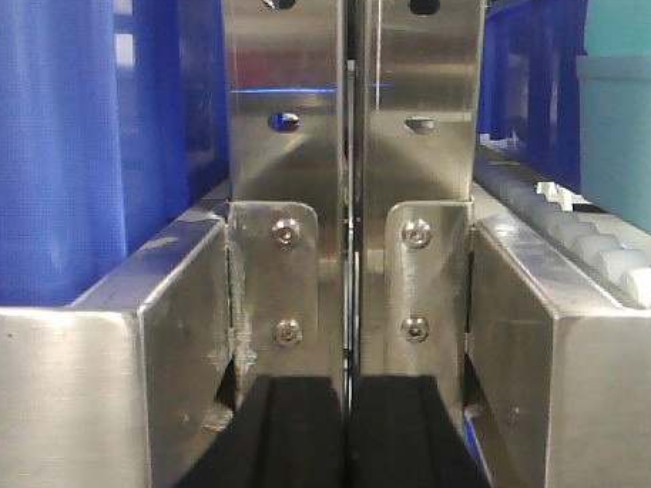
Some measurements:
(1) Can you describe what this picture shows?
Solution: It shows two metal posts side by side with brackets bolted to metal beams, with blue surfaces on both sides, a turquoise container and a row of white rollers on the right, and dark gripper fingers at the bottom.
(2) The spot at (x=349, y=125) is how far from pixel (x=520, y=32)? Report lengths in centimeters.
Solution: 39.6
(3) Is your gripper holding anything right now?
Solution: No, the dark fingers at the bottom of the view don't appear to be holding anything.
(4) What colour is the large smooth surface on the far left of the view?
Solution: It is blue.
